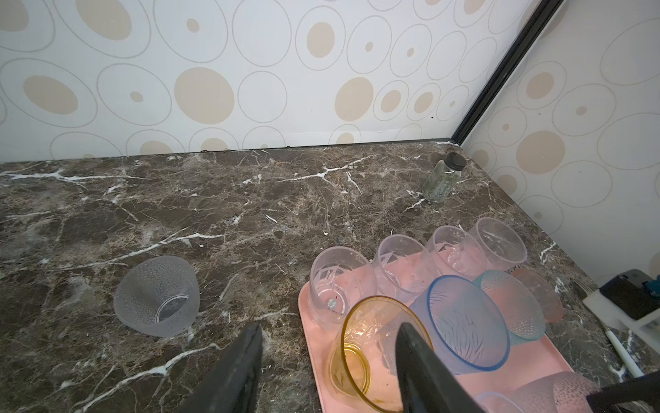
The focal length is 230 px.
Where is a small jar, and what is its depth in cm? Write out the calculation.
Position in the image: (442, 179)
Opposite edges: (433, 170), (454, 184)
Size in pixels = √((454 − 433)² + (184 − 170)²) = 25 px
Real size ≈ 5.2 cm
Distance = focal length × real size ÷ size in pixels = 230 × 5.2 ÷ 25 = 47.8 cm
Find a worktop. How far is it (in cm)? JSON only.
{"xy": [214, 200], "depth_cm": 42.7}
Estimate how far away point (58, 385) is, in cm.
24.3
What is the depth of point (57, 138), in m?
0.413
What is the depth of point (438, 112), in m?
0.705
